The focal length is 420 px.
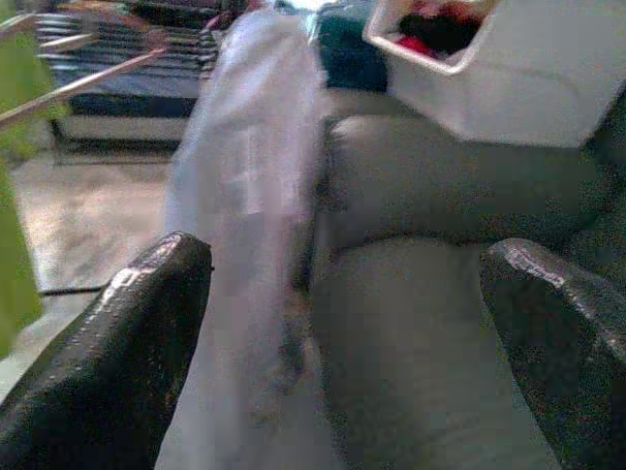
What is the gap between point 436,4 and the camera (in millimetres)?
836

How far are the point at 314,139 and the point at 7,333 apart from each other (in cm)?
55.3

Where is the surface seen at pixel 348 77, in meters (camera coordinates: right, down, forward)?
(0.084, -0.371, 0.974)

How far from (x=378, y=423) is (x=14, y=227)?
0.582 meters

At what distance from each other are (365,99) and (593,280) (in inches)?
34.23

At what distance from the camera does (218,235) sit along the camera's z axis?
47.3 cm

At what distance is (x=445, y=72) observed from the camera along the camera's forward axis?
2.274ft

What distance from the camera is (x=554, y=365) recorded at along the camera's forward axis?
2.96 inches

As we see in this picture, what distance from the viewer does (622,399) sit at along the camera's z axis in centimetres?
6.0

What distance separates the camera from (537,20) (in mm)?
616

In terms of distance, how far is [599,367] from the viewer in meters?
0.064

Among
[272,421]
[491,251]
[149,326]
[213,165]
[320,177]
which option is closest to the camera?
[149,326]

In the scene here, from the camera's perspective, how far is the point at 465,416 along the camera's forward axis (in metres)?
0.471

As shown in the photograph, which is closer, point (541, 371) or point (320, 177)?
point (541, 371)

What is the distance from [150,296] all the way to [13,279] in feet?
2.311

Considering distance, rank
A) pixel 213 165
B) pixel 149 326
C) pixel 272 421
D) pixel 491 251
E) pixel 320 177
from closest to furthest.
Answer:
pixel 149 326 < pixel 491 251 < pixel 213 165 < pixel 320 177 < pixel 272 421

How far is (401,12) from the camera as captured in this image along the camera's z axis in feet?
2.864

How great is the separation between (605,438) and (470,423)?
1.502 ft

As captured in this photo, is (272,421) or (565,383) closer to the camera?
(565,383)

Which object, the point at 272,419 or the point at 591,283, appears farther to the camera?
the point at 272,419

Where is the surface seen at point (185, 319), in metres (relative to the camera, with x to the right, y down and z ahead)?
(-0.025, 0.016, 0.081)

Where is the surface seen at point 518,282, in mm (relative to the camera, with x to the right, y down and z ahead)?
(42, 10, 85)

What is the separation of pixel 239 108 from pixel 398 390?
38.5cm
